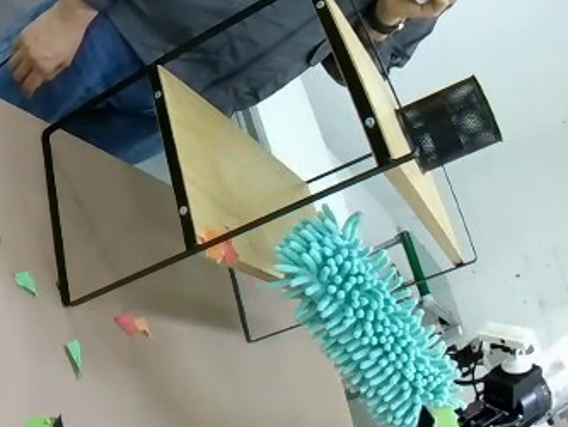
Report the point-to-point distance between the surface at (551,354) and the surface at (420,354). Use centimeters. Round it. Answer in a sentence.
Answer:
I get 31 centimetres.
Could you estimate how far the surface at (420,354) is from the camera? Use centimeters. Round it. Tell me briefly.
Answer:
60 centimetres, roughly.
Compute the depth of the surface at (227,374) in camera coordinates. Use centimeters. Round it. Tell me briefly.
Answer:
Looks like 82 centimetres.
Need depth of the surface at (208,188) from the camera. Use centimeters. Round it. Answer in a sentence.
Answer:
It's about 58 centimetres away.
